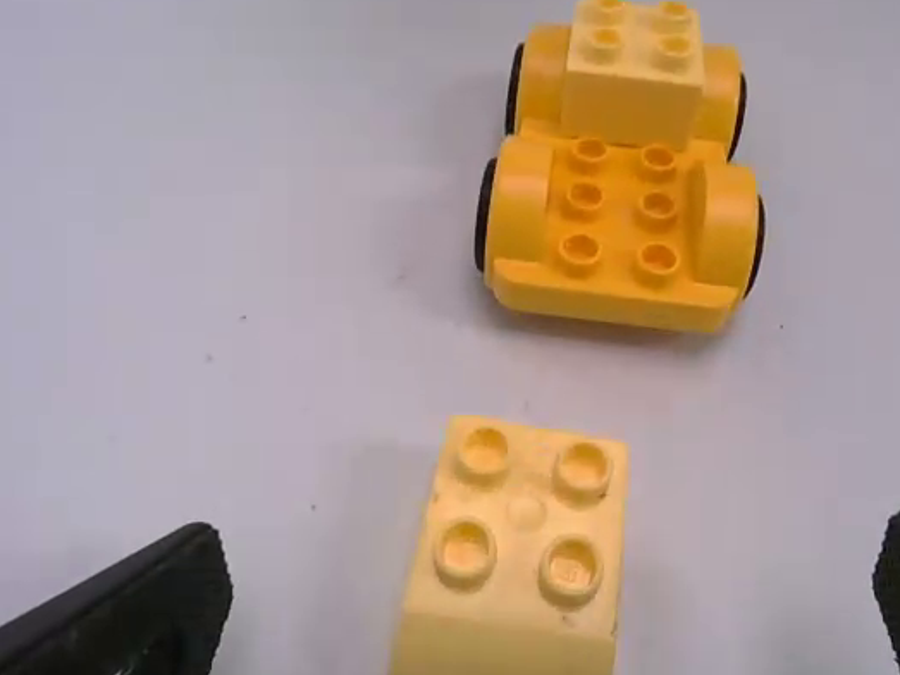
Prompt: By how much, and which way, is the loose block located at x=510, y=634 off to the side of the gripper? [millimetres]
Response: left 6 mm

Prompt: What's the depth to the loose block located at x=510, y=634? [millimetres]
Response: 93 mm

